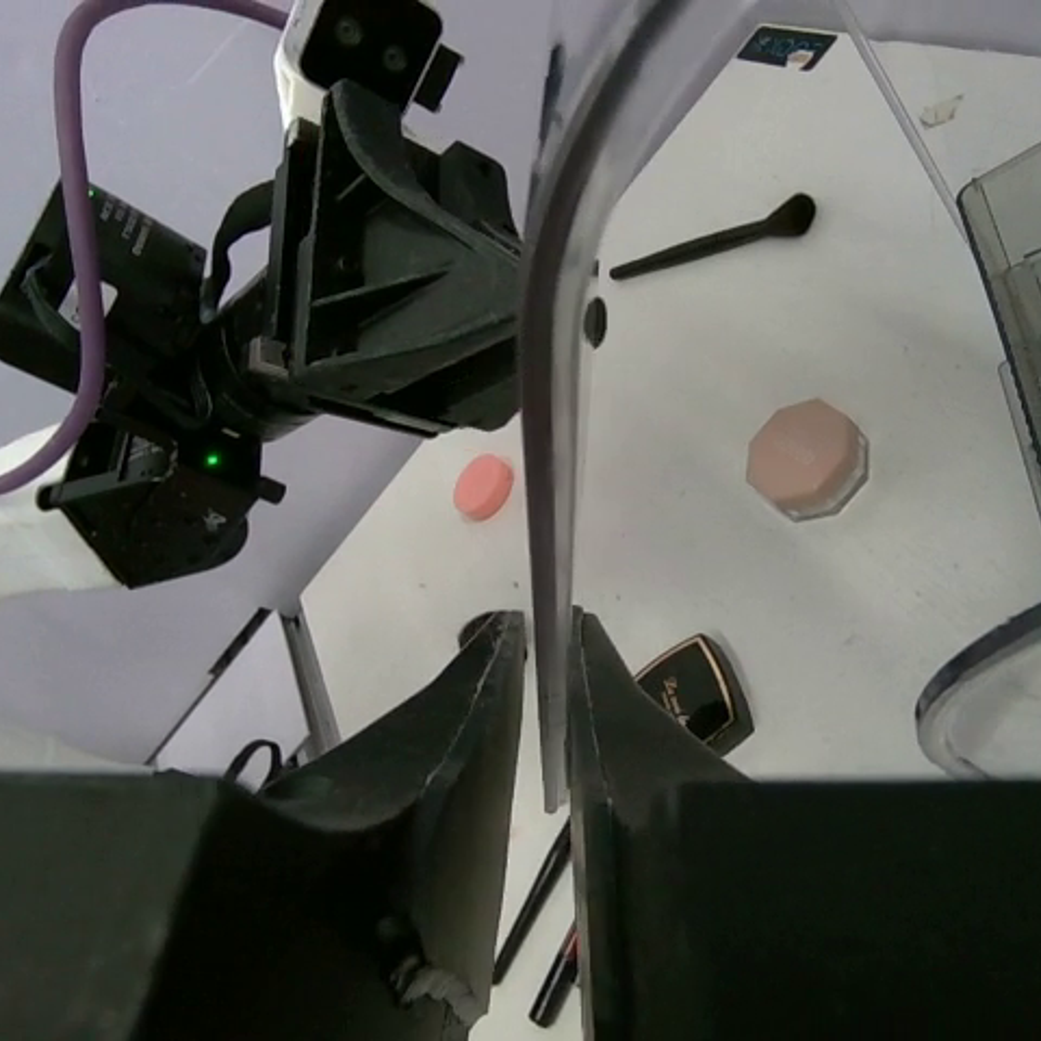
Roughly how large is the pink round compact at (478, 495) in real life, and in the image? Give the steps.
Actual size: about 5.5 cm
Edge pixels: (468, 517), (498, 457)
Size in pixels = sqrt((498 - 468)^2 + (517 - 457)^2) = 67 px
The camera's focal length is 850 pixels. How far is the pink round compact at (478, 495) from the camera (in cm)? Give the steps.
Depth = focal length * actual size / size in pixels = 850 * 5.5 / 67 = 69.8 cm
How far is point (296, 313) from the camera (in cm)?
24.4
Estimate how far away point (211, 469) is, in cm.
33.2
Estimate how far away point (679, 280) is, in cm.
67.1
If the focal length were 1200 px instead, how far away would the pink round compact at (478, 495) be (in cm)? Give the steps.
Depth = focal length * actual size / size in pixels = 1200 * 5.5 / 67 = 98.5 cm
